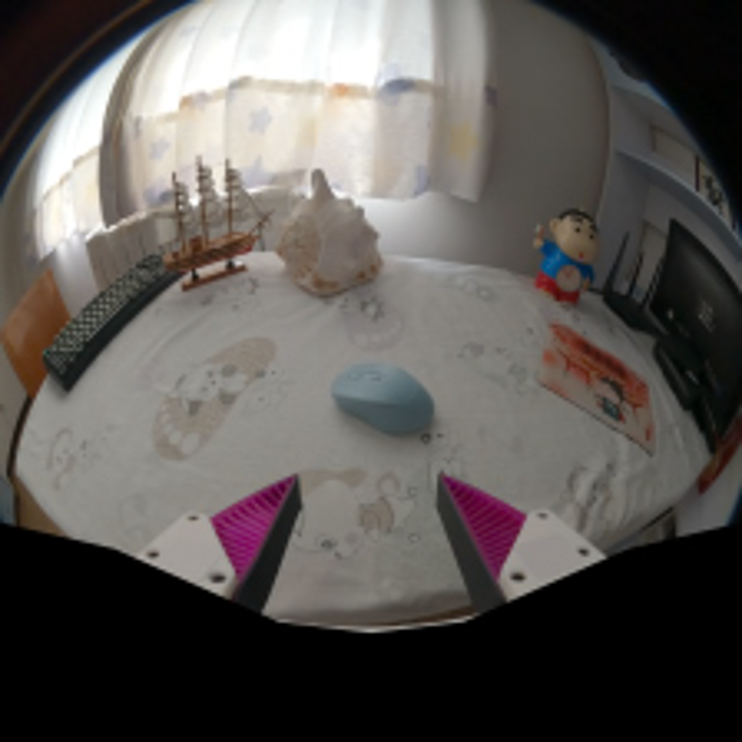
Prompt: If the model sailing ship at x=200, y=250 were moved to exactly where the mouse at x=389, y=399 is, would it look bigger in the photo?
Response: Yes

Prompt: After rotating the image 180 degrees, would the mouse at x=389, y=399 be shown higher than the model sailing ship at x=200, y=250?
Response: Yes

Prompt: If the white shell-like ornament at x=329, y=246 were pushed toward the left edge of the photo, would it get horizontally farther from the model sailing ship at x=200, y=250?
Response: No

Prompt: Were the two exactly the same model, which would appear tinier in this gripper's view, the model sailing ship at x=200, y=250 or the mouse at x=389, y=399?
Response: The model sailing ship

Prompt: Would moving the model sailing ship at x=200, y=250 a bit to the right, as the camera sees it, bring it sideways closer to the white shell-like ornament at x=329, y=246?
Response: Yes

